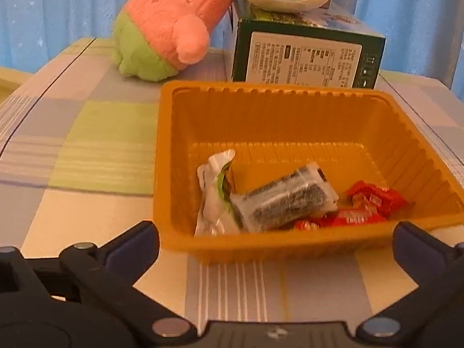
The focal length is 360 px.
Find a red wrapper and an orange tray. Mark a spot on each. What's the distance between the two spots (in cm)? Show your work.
Red wrapper: pixel (367, 196), depth ≈ 34.0 cm
Orange tray: pixel (357, 133), depth ≈ 43.9 cm
Gap in the image plane ≈ 6.3 cm
Depth gap = 43.9 - 34.0 = 9.9 cm
Total distance = √(gap in the image plane² + depth gap²) = √(6.3² + 9.9²) = 11.7 cm
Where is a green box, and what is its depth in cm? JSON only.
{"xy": [322, 46], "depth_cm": 45.8}
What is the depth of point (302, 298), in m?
0.26
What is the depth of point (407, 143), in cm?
37.6
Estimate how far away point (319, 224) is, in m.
0.31
